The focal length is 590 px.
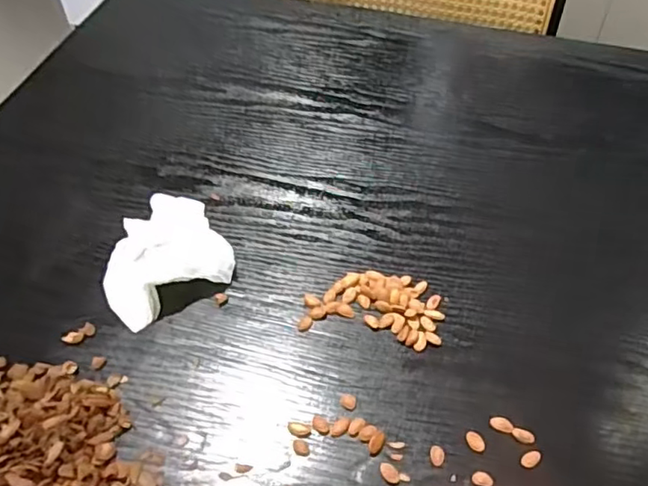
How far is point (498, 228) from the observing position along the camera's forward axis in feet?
1.623

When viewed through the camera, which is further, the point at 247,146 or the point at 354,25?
the point at 354,25

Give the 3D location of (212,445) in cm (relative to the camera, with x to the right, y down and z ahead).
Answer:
(-7.0, 12.8, 37.4)

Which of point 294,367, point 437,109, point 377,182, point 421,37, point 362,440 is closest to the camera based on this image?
point 362,440

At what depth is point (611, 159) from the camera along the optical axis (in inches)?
21.30

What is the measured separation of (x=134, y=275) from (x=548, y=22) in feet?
2.224

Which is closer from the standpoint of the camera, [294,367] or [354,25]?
[294,367]

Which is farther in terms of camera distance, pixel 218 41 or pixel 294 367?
pixel 218 41

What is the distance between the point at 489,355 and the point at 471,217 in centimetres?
13.8

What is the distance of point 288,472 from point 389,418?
73 millimetres

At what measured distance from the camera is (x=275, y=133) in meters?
0.573

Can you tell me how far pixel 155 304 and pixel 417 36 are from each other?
456 mm

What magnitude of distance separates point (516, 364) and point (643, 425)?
0.297 ft

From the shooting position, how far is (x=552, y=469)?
35.6cm

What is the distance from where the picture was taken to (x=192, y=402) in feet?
1.287

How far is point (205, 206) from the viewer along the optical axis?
0.506m

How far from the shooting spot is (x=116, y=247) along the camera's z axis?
0.455m

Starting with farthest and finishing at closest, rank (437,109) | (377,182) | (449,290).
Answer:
(437,109) > (377,182) > (449,290)

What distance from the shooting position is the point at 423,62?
66.3 cm

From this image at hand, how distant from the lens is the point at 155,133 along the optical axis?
21.96 inches

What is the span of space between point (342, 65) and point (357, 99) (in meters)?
0.061

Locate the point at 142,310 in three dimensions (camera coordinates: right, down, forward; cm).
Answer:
(-12.8, 4.9, 42.7)

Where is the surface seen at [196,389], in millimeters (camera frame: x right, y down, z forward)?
(-85, 98, 398)
